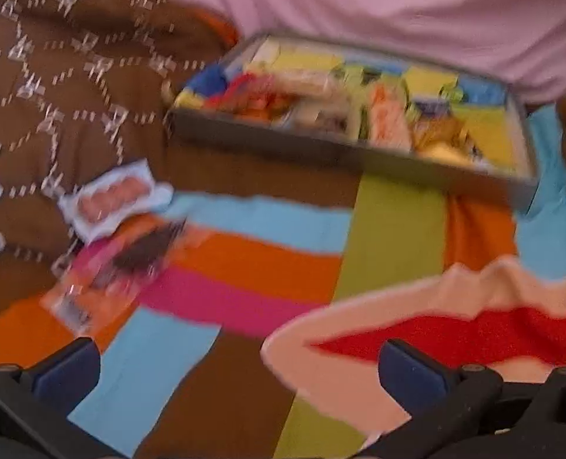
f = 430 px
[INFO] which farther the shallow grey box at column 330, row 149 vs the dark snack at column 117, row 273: the shallow grey box
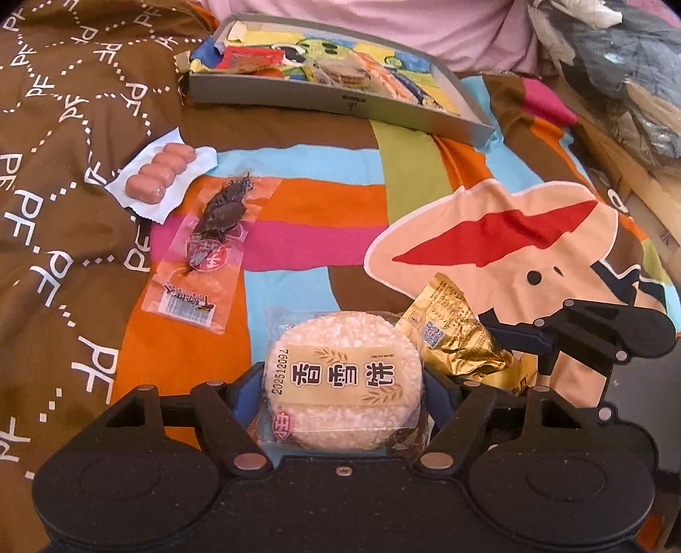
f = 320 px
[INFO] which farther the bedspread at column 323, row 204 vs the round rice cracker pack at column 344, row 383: the bedspread
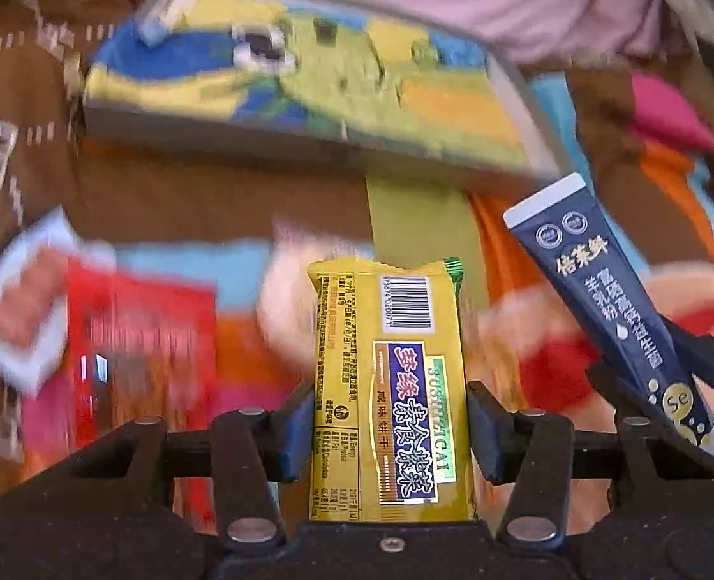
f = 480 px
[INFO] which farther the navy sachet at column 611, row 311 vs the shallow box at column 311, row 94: the shallow box
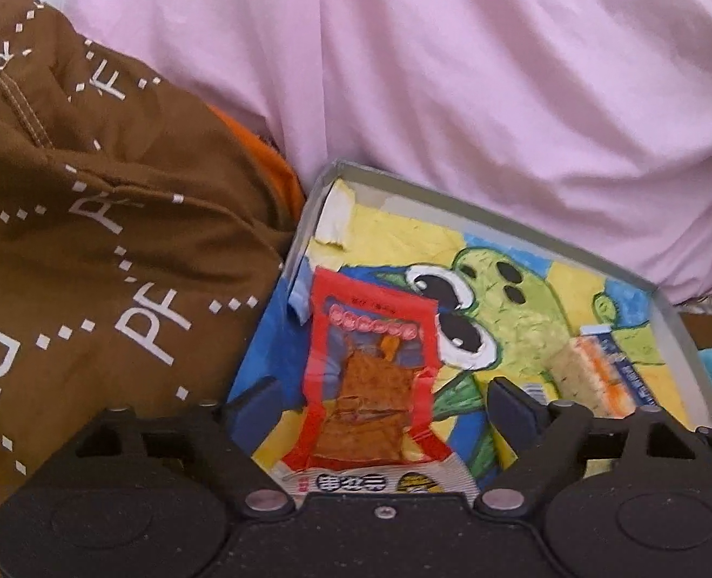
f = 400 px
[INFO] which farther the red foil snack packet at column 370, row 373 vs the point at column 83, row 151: the red foil snack packet at column 370, row 373
